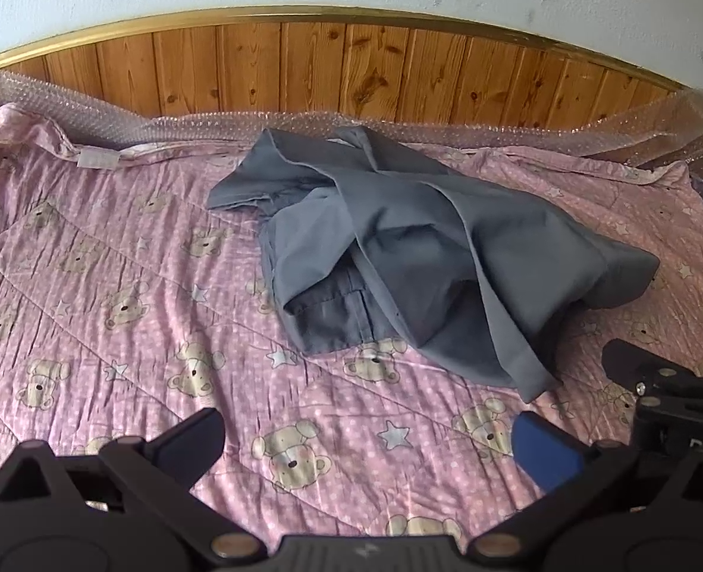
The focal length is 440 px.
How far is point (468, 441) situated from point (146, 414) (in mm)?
283

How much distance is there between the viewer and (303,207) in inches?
14.40

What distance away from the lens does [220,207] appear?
1.736 ft

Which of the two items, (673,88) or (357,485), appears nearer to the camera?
(357,485)

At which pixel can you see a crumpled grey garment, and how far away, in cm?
(413,259), 32.5 cm

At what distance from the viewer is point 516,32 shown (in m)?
0.564

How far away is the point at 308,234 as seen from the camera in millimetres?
358

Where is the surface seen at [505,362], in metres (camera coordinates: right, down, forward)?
(0.121, 0.060, 0.327)

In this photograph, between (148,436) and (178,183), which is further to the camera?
(178,183)

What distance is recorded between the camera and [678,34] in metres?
0.544

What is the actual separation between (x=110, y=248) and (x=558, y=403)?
535mm

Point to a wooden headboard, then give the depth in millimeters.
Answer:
(365,68), 592 millimeters

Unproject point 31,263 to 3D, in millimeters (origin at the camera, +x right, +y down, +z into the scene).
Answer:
(-413, -33, 456)

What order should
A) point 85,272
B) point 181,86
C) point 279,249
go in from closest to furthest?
point 279,249 < point 85,272 < point 181,86

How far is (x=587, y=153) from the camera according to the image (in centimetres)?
70.9

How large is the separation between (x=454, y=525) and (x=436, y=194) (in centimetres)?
26.2

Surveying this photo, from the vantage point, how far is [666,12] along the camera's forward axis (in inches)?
20.28

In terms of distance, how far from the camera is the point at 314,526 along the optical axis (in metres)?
0.294

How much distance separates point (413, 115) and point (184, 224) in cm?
38.8

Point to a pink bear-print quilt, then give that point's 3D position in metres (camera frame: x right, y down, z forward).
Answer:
(86, 288), at (-0.303, 0.000, 0.437)
